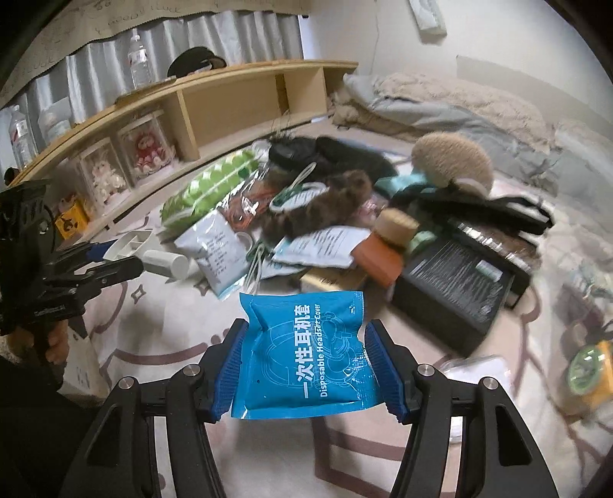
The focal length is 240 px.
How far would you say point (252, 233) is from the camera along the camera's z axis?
0.323 metres

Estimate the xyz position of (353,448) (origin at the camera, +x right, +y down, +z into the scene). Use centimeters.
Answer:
(3.2, 13.3, 13.0)

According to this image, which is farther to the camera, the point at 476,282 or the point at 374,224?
the point at 374,224

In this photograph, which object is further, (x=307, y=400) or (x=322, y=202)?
(x=322, y=202)

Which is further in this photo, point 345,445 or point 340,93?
point 340,93

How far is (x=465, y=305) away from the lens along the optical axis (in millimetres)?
163

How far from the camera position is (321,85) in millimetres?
872

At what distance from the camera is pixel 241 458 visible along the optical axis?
126mm

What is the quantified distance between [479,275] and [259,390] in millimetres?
214

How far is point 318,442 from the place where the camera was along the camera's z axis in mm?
136

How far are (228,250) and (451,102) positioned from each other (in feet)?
2.673

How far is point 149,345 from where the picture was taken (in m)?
0.208

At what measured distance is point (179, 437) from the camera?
0.043 m

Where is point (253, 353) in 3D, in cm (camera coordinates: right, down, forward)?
(-2.5, 4.1, 10.1)

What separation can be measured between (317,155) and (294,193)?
8.8 centimetres

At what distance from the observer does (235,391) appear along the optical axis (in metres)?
0.092

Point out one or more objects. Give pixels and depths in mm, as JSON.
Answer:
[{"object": "black box", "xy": [456, 284], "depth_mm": 181}, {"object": "blue headset-cover sachet", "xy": [307, 345], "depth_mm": 99}]

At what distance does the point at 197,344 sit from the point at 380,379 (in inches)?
7.61
